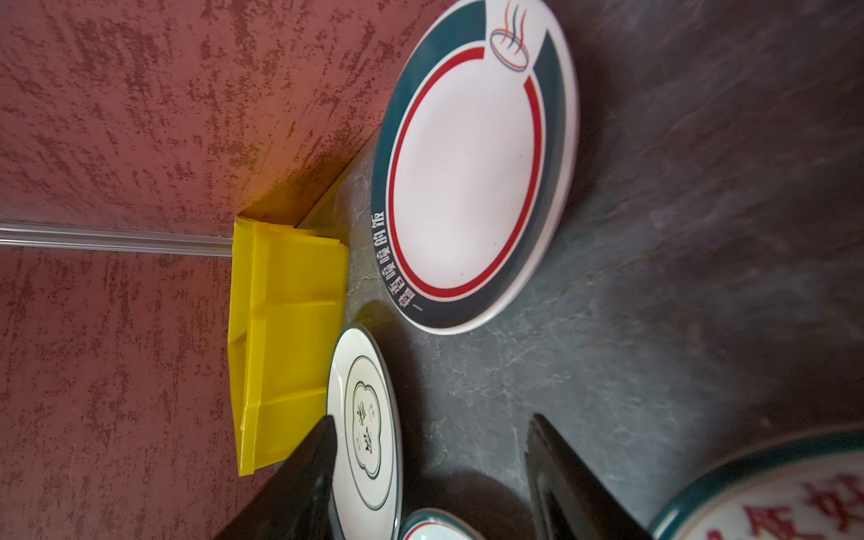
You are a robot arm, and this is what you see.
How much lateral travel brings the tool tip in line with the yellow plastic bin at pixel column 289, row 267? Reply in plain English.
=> The lateral move that lines the hand up with the yellow plastic bin is 13.7 cm left.
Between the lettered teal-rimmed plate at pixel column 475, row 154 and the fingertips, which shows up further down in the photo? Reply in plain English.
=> In the photo, the fingertips appear further down.
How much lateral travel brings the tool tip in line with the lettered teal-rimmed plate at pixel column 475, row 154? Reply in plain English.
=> The lateral move that lines the hand up with the lettered teal-rimmed plate at pixel column 475, row 154 is 3.1 cm right.
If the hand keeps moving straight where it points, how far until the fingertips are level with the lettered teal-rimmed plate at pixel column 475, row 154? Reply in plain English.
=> The lettered teal-rimmed plate at pixel column 475, row 154 lies ahead of the gripper tips, along the gripper axis, by 12.7 cm.
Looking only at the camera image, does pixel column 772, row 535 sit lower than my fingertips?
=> Yes.
